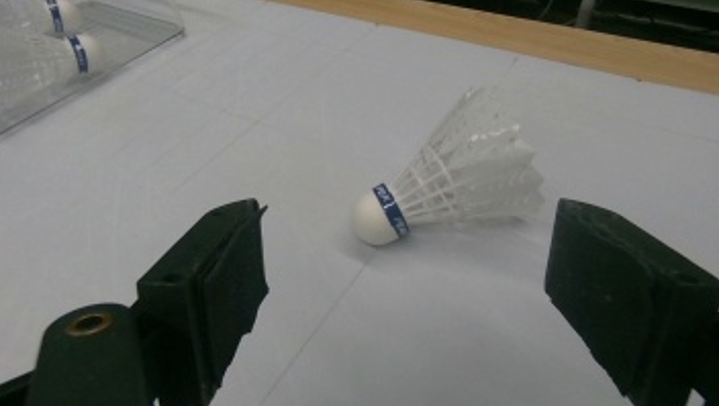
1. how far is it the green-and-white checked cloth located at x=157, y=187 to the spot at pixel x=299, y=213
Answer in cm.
This photo doesn't show any green-and-white checked cloth.
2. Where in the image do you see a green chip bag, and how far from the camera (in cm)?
No green chip bag in view, so I can't say.
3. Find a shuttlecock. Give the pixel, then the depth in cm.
x=450, y=182, 18.5 centimetres
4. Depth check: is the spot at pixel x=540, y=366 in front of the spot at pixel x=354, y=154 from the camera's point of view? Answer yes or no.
yes
